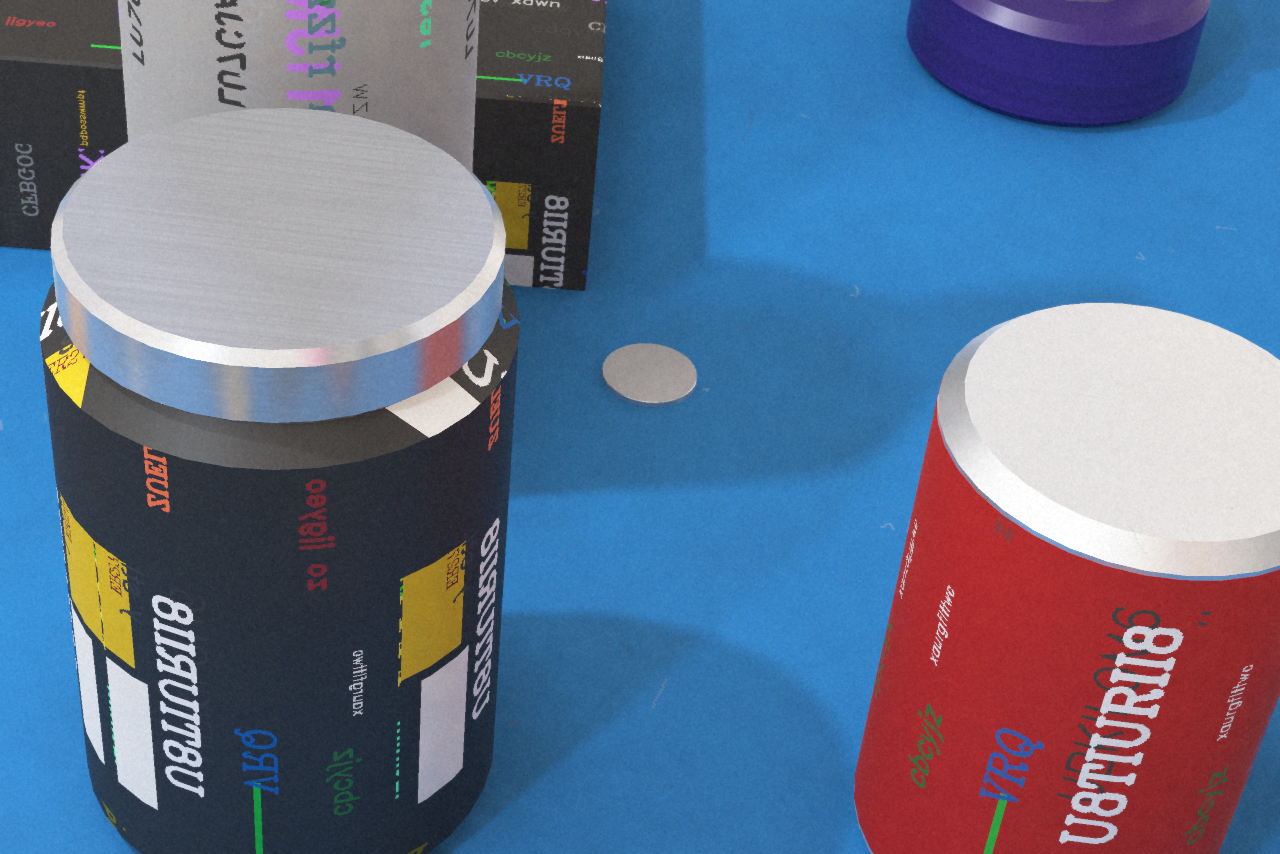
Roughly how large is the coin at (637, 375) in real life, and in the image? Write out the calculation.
Real size ≈ 2.4 cm
Opposite edges: (601, 375), (696, 375)
Size in pixels = 696 - 601 = 95 px
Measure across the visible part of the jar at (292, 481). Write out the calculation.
Real size ≈ 7.8 cm
Opposite edges: (56, 481), (509, 481)
Size in pixels = 509 - 56 = 453 px
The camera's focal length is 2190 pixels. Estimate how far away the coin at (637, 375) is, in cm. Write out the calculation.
Depth = focal length * real size / size in pixels = 2190 * 2.4 / 95 = 55.3 cm
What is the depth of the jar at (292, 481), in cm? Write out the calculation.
Depth = focal length * real size / size in pixels = 2190 * 7.8 / 453 = 37.7 cm
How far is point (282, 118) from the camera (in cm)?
39.1
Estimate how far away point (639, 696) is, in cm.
47.2
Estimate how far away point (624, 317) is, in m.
0.578
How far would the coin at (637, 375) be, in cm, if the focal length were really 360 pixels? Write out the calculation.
Depth = focal length * real size / size in pixels = 360 * 2.4 / 95 = 9.1 cm
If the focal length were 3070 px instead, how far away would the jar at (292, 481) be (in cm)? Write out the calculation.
Depth = focal length * real size / size in pixels = 3070 * 7.8 / 453 = 52.9 cm
